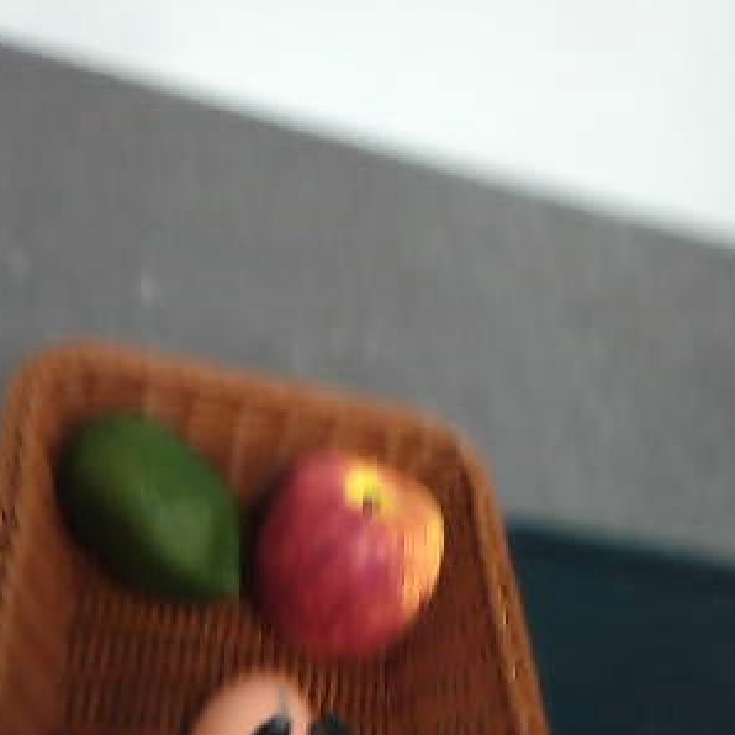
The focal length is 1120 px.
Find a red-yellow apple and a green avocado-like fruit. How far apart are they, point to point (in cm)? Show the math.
Red-yellow apple: at (353, 529), depth ≈ 40.0 cm
Green avocado-like fruit: at (144, 499), depth ≈ 40.3 cm
Gap in the image plane ≈ 7.6 cm
Depth gap = 40.3 − 40.0 = 0.3 cm
Total distance = √(gap in the image plane² + depth gap²) = √(7.6² + 0.3²) = 7.6 cm
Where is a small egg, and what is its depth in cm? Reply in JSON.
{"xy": [255, 696], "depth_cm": 37.9}
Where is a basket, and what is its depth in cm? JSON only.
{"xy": [85, 684], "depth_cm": 40.5}
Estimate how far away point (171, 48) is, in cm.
68.0
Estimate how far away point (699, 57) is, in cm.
70.5
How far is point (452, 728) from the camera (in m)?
0.414
